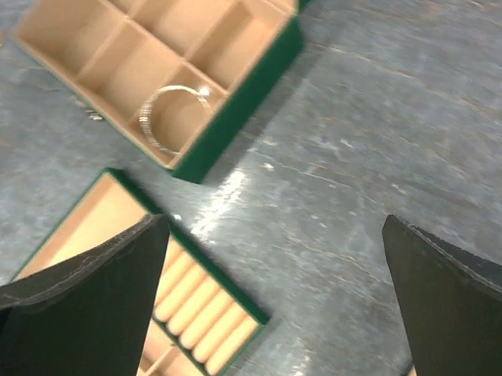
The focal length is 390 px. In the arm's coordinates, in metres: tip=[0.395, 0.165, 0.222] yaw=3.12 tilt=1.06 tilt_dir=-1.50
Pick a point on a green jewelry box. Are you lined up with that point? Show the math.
Green jewelry box: at (145, 14)
Going straight down, the gripper lands at: (315, 237)
Error right in the picture: about -0.166 m
Error up in the picture: about 0.224 m
Picture right, in the arm's axes = (cos(yaw), sin(yaw)) = (cos(3.12), sin(3.12)) = (-1.000, 0.022)
Picture up, in the arm's axes = (-sin(yaw), cos(yaw)) = (-0.022, -1.000)
Move = error right * picture right + error up * picture up = -0.166 * (-1.000, 0.022) + 0.224 * (-0.022, -1.000) = (0.161, -0.228) m
Goal = tip + move = (0.395, 0.165) + (0.161, -0.228) = (0.556, -0.063) m
Distance to move = sqrt(0.161^2 + (-0.228)^2) = 0.279 m
Lined up (within 0.02 m)? 0.279 >= 0.02, so no
